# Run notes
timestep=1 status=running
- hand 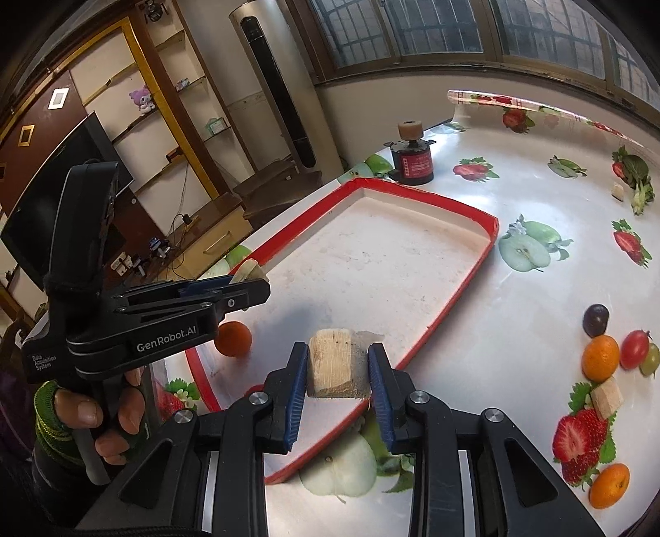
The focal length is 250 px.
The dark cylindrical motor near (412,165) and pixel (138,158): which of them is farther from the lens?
pixel (138,158)
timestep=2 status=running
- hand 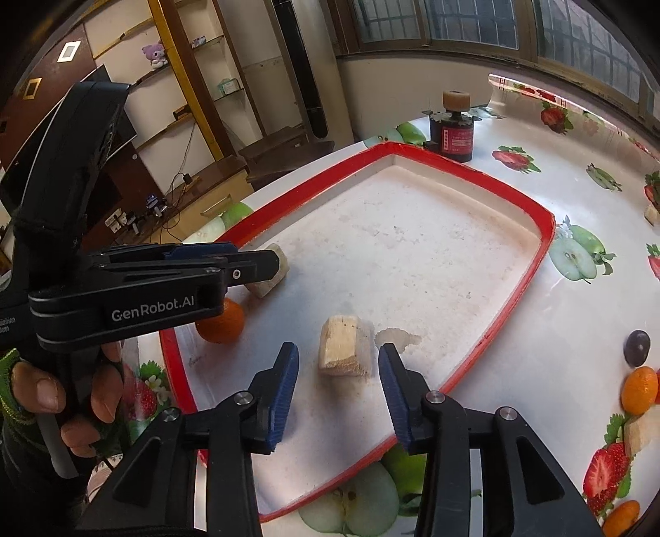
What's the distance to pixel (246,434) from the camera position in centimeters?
6.4
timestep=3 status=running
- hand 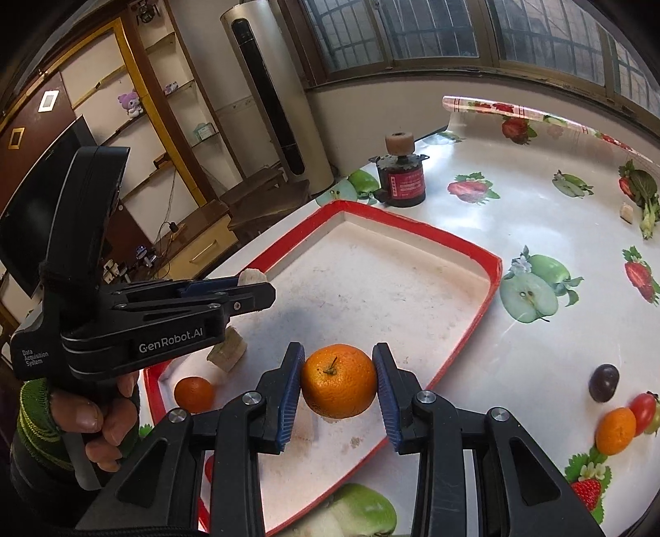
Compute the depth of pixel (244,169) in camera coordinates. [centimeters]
184.4
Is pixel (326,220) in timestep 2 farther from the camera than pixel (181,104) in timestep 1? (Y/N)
N
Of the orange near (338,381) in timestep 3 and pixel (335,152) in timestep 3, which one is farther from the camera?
pixel (335,152) in timestep 3
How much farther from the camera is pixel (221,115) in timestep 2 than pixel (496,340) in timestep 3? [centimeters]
127.5
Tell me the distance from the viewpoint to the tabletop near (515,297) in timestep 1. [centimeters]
18.1
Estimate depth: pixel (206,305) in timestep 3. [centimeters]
11.9
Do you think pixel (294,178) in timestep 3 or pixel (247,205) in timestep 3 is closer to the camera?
pixel (247,205) in timestep 3
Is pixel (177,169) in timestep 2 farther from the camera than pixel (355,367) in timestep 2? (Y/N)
Y
